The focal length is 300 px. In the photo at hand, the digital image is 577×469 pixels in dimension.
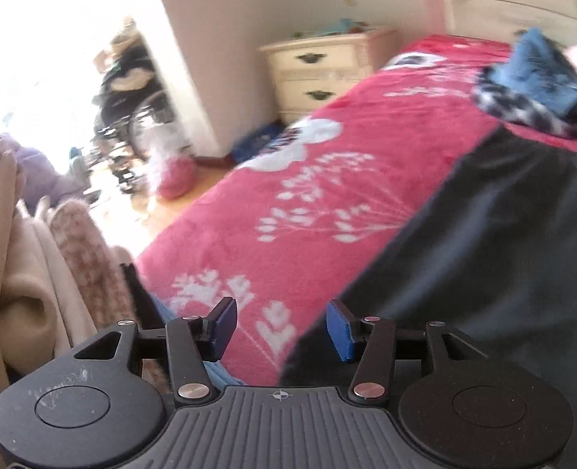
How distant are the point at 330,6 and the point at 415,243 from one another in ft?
5.039

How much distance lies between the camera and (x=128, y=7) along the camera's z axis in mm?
1006

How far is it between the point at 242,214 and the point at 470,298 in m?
0.261

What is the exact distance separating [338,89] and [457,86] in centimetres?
70.2

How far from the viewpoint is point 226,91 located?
1.283 metres

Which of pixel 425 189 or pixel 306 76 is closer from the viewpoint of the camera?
pixel 425 189

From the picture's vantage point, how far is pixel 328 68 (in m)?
1.096

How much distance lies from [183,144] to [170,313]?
1372 mm

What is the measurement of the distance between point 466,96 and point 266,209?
49.7 centimetres

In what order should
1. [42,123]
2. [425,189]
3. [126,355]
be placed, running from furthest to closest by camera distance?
[42,123] > [425,189] > [126,355]

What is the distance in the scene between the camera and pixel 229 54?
1.205m

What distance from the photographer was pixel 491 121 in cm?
40.4

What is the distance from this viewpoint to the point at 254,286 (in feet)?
0.882

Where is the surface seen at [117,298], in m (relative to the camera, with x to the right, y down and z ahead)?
(-0.105, 0.039, 0.157)

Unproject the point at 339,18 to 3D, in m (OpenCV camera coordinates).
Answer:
(0.276, -1.128, 1.233)

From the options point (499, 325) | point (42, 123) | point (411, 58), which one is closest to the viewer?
point (499, 325)

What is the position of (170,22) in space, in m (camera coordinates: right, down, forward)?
(-0.504, -0.918, 0.960)

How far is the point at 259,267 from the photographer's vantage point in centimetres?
28.5

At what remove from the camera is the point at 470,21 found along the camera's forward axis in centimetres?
78.1

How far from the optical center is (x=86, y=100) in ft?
4.333

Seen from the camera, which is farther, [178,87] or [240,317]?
[178,87]

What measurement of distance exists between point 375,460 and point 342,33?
1.287m
